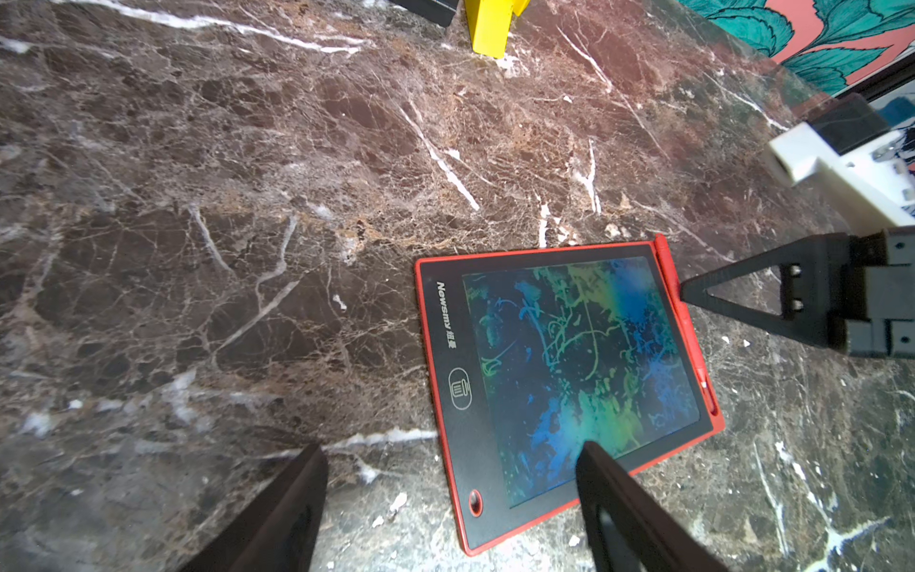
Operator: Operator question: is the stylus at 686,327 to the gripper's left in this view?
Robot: No.
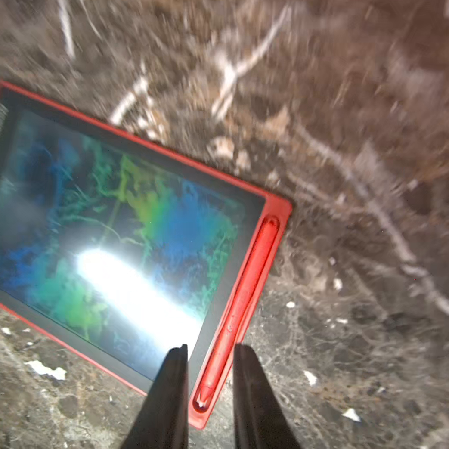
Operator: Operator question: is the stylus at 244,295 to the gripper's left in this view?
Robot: No.
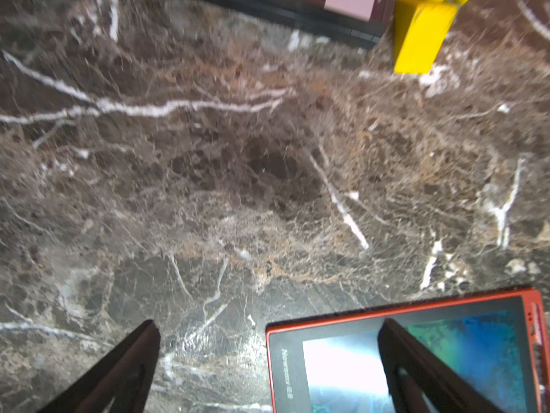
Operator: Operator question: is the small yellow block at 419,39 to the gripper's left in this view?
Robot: No.
